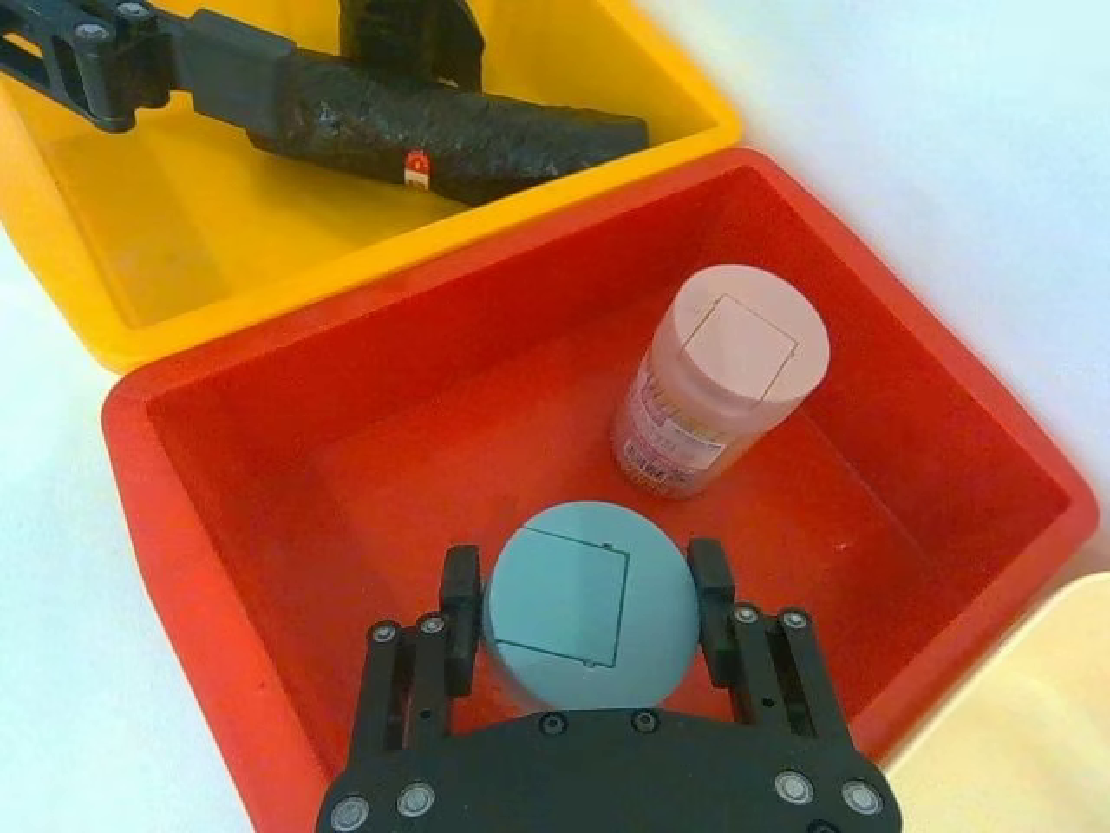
For the pink lidded jar located at 715,377, is its width over 73mm? Reply YES or NO.
NO
What's the range from the camera to the blue-grey lidded jar located at 588,613? Answer in mm. Digits only.
152
What is the maximum extent of the pink lidded jar located at 715,377? Answer in mm. Digits only.
83
How far does the camera sit from the pink lidded jar located at 715,377? Answer in mm. Digits only.
191
Please determine how far apart the blue-grey lidded jar located at 588,613 and the pink lidded jar located at 715,377 are. Answer in mm. Digits only.
77
